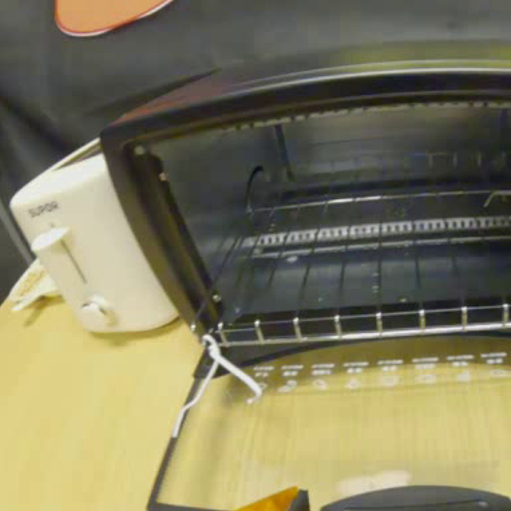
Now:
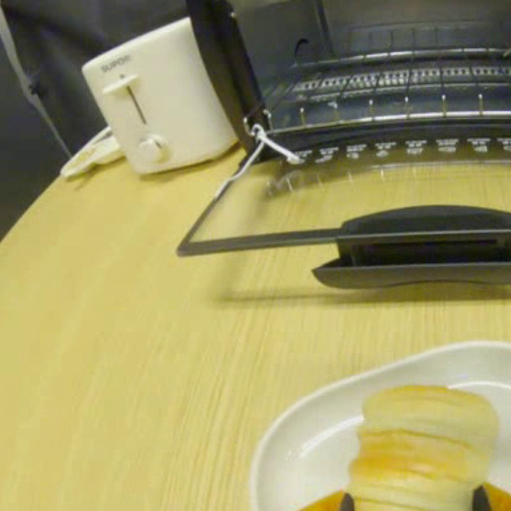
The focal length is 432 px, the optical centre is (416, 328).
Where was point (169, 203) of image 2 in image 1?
[124, 381]
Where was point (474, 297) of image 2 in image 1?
out of view
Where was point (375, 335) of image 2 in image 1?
out of view
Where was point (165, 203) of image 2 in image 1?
[119, 379]
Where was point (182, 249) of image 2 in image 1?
[150, 508]
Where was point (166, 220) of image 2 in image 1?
[122, 404]
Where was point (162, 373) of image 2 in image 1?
out of view
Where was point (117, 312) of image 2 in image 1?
out of view
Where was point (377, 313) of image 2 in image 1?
out of view
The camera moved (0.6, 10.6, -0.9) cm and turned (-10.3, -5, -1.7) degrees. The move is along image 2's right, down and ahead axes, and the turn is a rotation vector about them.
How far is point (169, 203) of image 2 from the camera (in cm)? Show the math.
In image 1: (124, 381)
Lens distortion: too large to triangulate
Depth by eye ≈ 30.0 cm
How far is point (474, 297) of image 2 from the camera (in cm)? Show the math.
In image 1: out of view, so can't triangulate
Depth by eye ≈ 20.7 cm
